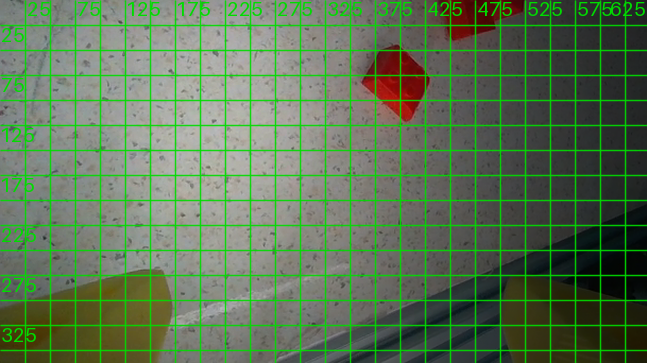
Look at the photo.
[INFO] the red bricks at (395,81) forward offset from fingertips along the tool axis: 20.2 cm
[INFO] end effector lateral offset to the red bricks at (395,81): 4.0 cm right
